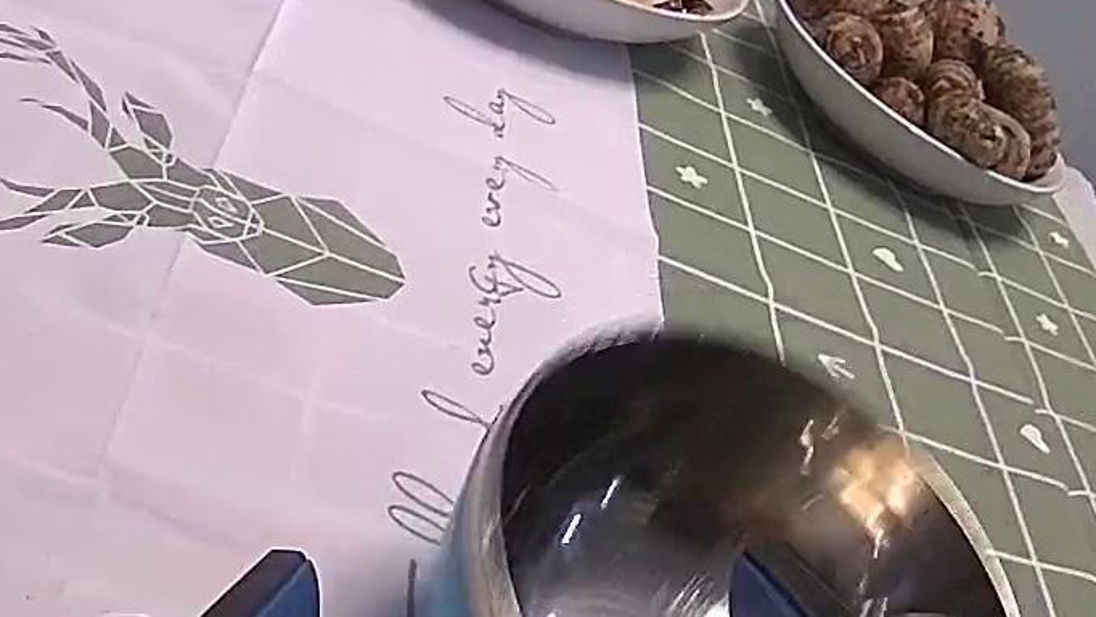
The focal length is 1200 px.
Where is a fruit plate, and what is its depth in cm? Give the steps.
Pixel: (852, 111)
Endpoints: (777, 41), (1014, 204)
Size in the image = √((1014 - 777)² + (204 - 41)²) = 288 px
Actual size ≈ 14.2 cm
Distance from the camera = focal length × actual size / size in the image = 1200 × 14.2 / 288 = 59.2 cm
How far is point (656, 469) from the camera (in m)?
0.25
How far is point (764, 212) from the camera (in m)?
0.49
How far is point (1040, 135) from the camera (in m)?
0.57
